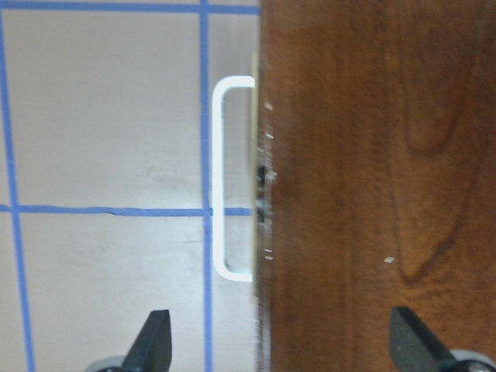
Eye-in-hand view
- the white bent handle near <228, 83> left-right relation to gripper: Left.
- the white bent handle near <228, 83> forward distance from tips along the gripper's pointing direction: 29.0 cm.
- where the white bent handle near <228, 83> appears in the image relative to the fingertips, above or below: Above.
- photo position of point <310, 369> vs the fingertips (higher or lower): Lower.
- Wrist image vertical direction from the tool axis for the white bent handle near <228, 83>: Up.
